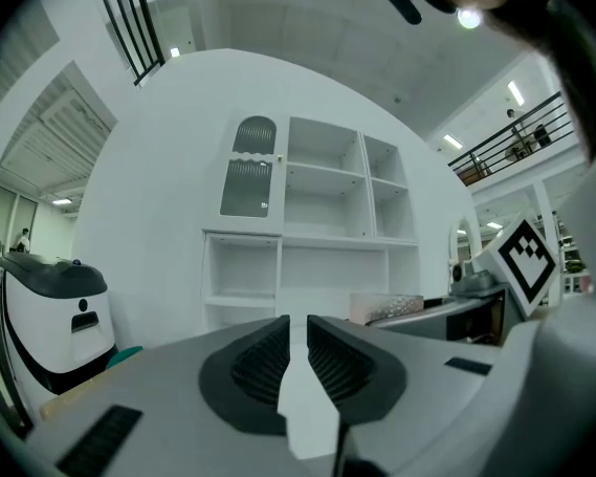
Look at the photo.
Comparing pixel <303, 378> with the white open shelf at <328, 231>, the object at greater depth is the white open shelf at <328, 231>.
Along the camera's viewing axis, pixel <244, 117> is 631 millimeters out.
Relative to the camera, pixel <298, 134> sits at a depth of 803 millimeters.
The camera is separated from pixel <163, 203> by 714 millimeters.
Checking pixel <171, 326> against pixel <293, 96>, the farther from the camera turns out to be pixel <293, 96>.
